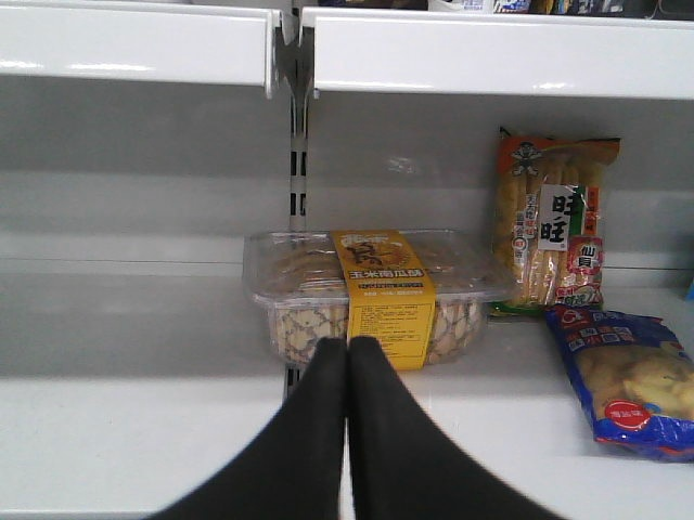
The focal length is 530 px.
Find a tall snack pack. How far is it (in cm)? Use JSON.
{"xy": [548, 241], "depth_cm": 57.0}
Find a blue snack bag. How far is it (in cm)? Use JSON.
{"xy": [630, 371], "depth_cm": 44.0}
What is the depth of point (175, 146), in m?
0.589
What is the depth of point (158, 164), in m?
0.595
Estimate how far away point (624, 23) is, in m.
0.215
